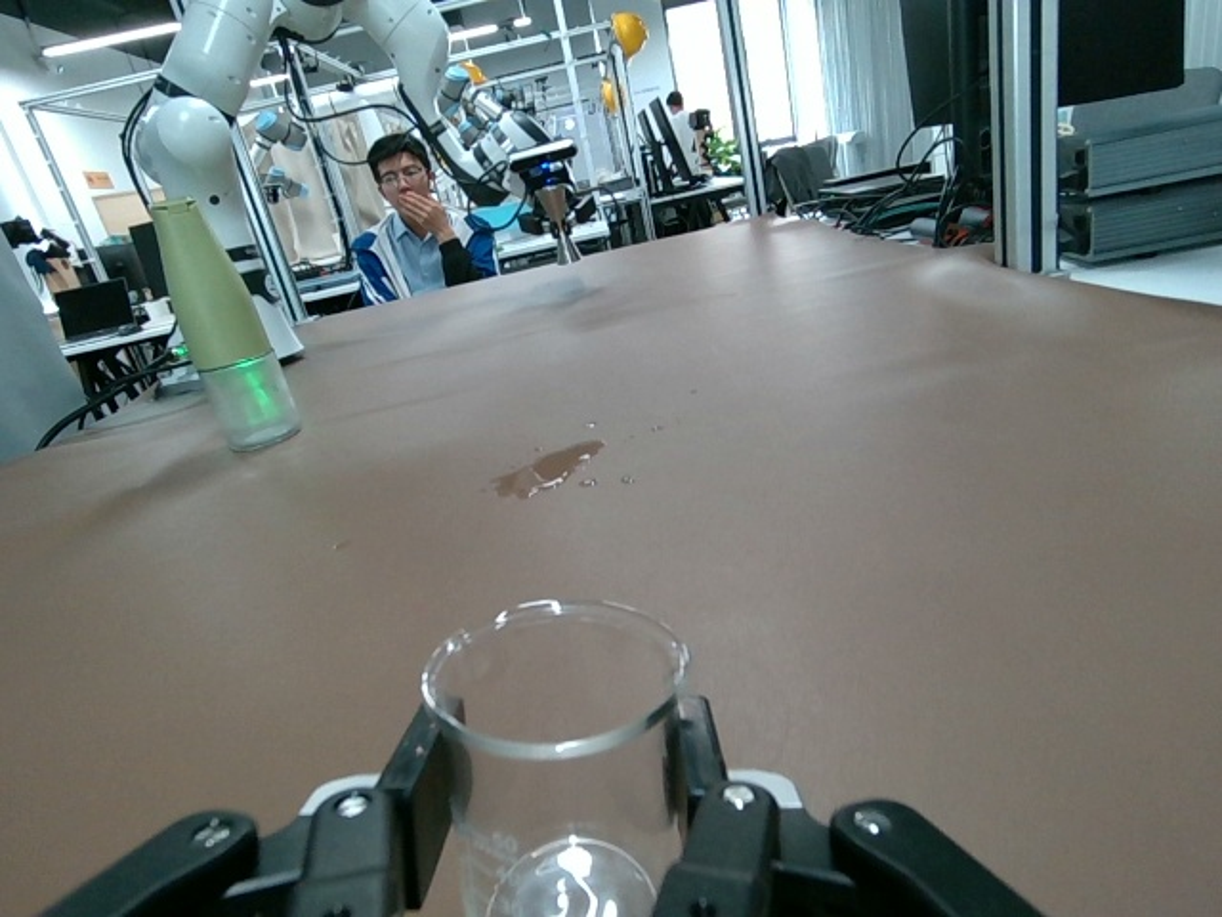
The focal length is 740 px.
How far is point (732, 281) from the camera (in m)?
1.044
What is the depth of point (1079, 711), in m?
0.217
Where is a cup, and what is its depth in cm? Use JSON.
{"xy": [554, 702], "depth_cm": 16.3}
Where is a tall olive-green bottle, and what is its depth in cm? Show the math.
Pixel: (235, 362)
Opposite edges: (184, 336), (252, 307)
Size in pixels = √((252 - 184)² + (336 - 307)²) = 74 px
True size ≈ 6.5 cm
Depth = focal length × true size / size in pixels = 740 × 6.5 / 74 = 65.0 cm
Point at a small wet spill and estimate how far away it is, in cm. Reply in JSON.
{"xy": [548, 469], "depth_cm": 50.1}
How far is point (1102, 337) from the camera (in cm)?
50.9
